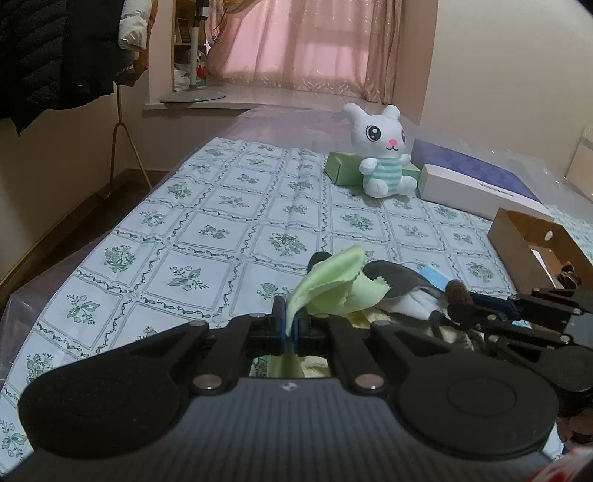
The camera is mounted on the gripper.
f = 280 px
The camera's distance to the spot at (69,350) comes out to 0.19 m.
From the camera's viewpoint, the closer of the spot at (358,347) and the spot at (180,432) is the spot at (180,432).
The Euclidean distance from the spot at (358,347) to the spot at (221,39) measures 2.22 m.
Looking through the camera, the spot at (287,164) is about 0.57 m away.
